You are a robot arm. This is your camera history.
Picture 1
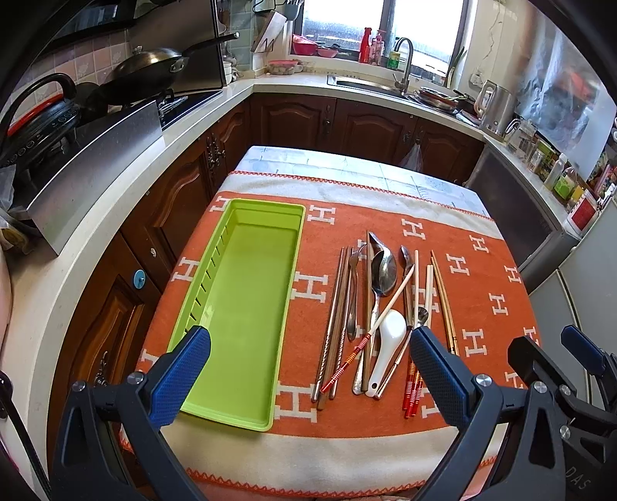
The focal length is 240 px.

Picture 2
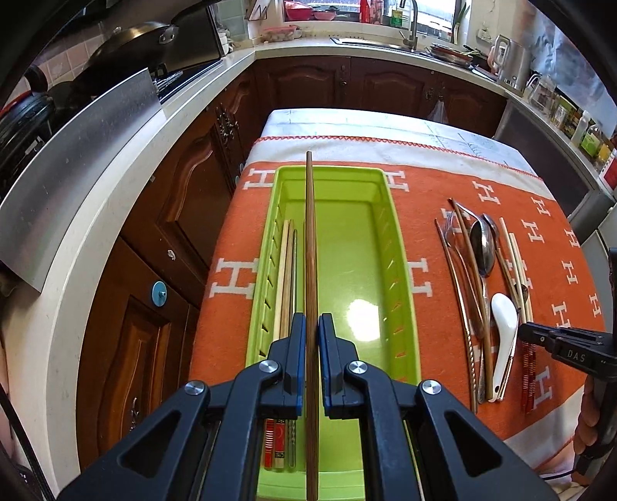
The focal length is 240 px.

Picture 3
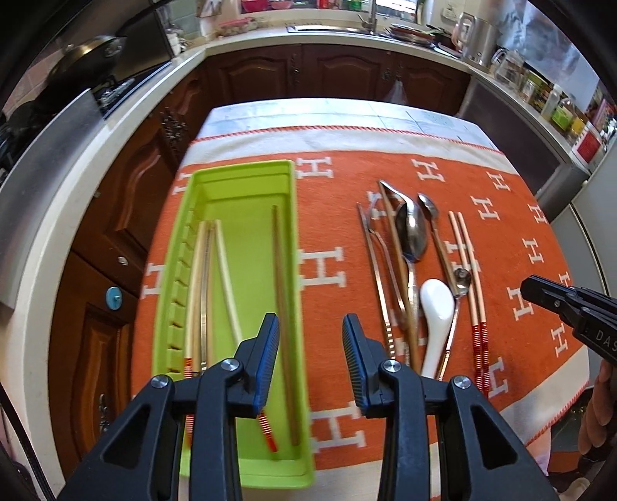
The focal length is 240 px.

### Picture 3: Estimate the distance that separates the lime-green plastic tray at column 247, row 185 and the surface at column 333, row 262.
5.2in.

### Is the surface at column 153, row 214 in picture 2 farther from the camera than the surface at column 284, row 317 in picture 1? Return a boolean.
True

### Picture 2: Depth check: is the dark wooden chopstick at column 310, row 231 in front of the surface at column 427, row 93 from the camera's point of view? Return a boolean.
True

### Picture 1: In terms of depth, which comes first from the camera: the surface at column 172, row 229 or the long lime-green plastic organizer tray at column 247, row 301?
The long lime-green plastic organizer tray at column 247, row 301.

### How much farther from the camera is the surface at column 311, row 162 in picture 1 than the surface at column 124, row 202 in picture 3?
8.2in.

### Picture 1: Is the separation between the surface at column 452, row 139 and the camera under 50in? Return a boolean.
True

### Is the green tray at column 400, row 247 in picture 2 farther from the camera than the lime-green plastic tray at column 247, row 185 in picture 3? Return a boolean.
False

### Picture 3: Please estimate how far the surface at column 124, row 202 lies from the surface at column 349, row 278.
15.6in.

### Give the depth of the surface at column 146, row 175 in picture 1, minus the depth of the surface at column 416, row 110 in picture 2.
-17.8in.

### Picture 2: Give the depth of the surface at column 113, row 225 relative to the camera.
7.1in.

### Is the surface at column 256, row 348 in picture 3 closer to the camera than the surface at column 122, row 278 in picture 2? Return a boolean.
True

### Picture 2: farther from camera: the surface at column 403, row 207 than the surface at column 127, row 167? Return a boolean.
True

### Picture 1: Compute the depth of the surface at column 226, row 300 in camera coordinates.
11.5in.

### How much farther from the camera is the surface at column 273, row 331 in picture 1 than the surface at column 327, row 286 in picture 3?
2.0in.

